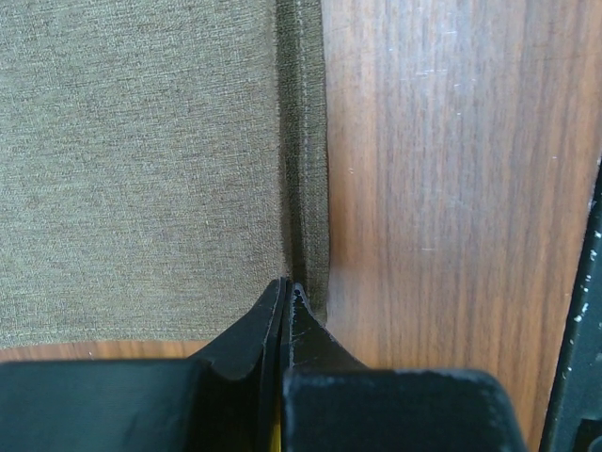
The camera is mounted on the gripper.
Estimate, in the real 3D scene, the distance from the cloth at column 141, row 160 to pixel column 549, row 56. I need it in centimeters.
16.4
Estimate, in the real 3D scene, the distance from pixel column 403, row 359 to pixel column 35, row 199. I need it in centimeters.
19.1
Estimate, in the real 3D scene, the distance from pixel column 565, row 379 to pixel column 378, row 175. I need it in centimeters.
13.1
Estimate, in the real 3D scene, the distance from pixel column 240, row 53 to pixel column 169, row 314. I need it in centimeters.
12.6
Depth-wise, pixel column 403, row 359 or pixel column 240, row 53: which comes first?
pixel column 240, row 53
For this image, determine the depth of the cloth at column 141, row 160. I need it in centimeters.
15.8
Say the depth of pixel column 549, row 56. I need it in centimeters.
12.9
camera to pixel column 35, row 199 distance pls
I need it in centimeters.
17.1
